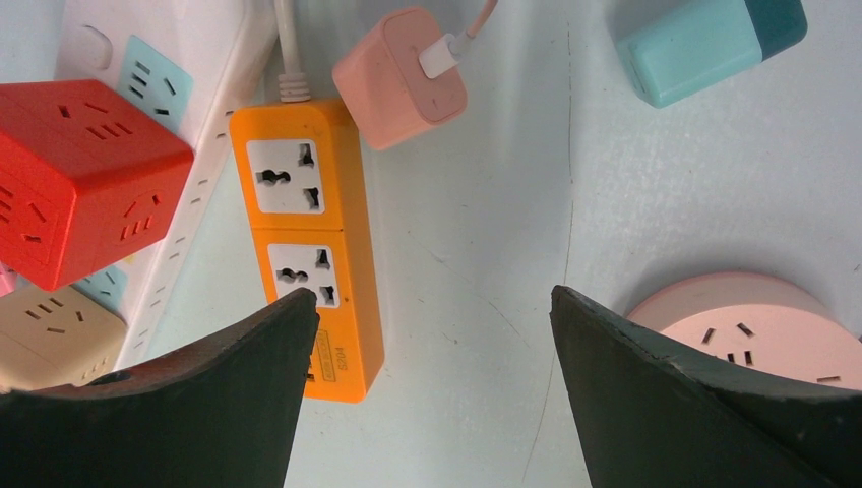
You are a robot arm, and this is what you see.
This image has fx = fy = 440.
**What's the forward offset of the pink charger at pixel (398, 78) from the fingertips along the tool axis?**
2.5 in

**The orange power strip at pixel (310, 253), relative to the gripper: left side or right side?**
left

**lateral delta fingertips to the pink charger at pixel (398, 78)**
left 0.5 in

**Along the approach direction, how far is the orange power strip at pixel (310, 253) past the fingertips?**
1.9 in

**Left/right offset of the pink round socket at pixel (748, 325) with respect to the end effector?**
right 5.1 in

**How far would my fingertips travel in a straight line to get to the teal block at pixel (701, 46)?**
4.6 in

